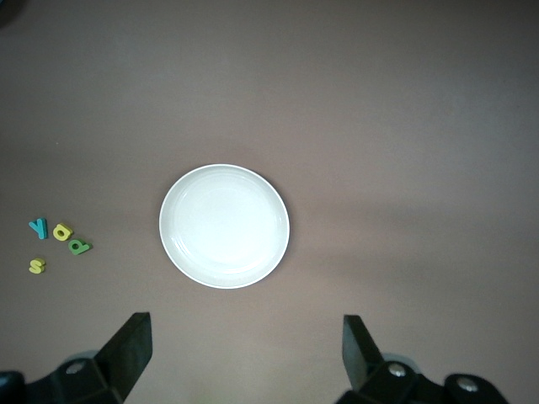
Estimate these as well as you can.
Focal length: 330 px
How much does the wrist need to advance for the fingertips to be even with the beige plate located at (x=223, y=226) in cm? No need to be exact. About 35cm, forward only.
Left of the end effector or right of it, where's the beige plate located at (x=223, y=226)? Should be left.
